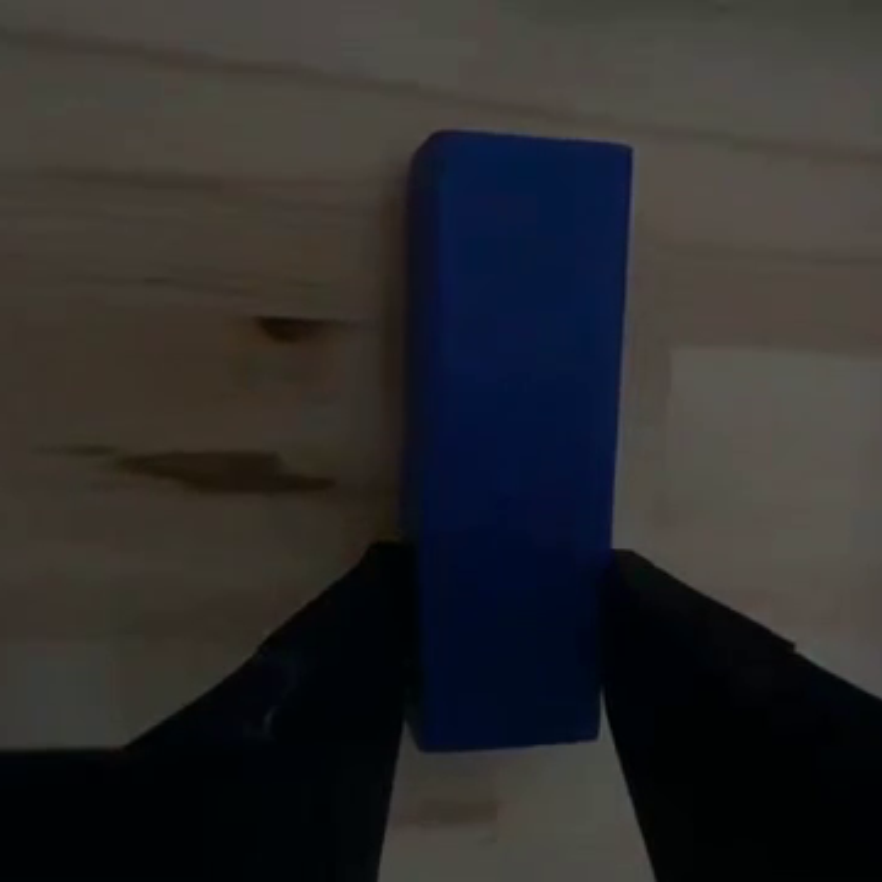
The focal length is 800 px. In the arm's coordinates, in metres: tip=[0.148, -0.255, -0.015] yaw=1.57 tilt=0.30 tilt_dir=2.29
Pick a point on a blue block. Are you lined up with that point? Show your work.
Blue block: at (520, 199)
Going straight down, the gripper lands at: (503, 579)
Offset right in the image ≈ -0.002 m
Offset up in the image ≈ 0.049 m
Image right, in the arm's axes = (cos(yaw), sin(yaw)) = (cos(1.57), sin(1.57)) = (0.001, 1.000)
Image up, in the arm's axes = (-sin(yaw), cos(yaw)) = (-1.000, 0.001)
Move = offset right × image right + offset up × image up = -0.002 × (0.001, 1.000) + 0.049 × (-1.000, 0.001) = (-0.049, -0.002) m
Goal = tip + move = (0.148, -0.255) + (-0.049, -0.002) = (0.099, -0.257) m
Length of the move = √((-0.049)² + (-0.002)²) = 0.049 m
Lined up (within 0.02 m)? 0.049 ≥ 0.02, so no
